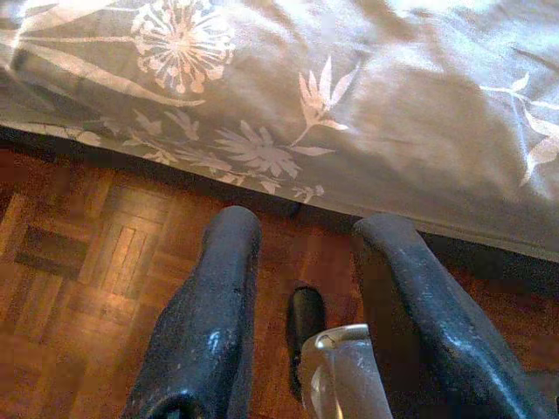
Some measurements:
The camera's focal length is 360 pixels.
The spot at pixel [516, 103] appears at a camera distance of 276 mm.
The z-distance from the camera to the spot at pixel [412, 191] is 329 mm.
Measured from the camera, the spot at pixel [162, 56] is 290 mm away.
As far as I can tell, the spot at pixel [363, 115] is 287 mm from the camera.
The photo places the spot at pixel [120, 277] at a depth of 707 mm.
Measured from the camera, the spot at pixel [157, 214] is 720 mm away.
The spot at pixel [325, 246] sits 731 mm from the camera.
